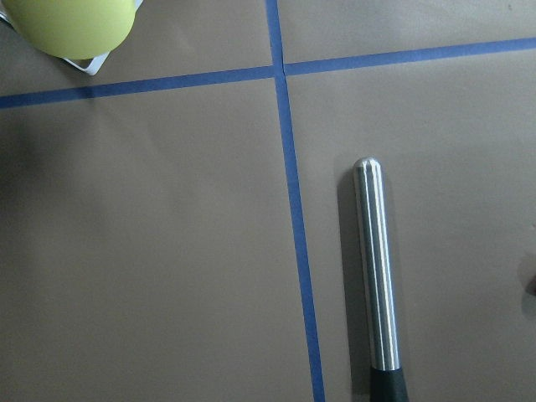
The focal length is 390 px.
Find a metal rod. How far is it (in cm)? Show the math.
Position in the image: (367, 169)
Edges: (365, 158), (386, 370)
Apparent size = sqrt((386 - 365)**2 + (370 - 158)**2) = 213 px
True size ~ 17.4 cm
Distance from the camera = focal length * true size / apparent size = 390 * 17.4 / 213 = 31.9 cm
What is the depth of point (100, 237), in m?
0.322
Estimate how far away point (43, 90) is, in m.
0.316
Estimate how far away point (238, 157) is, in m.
0.326
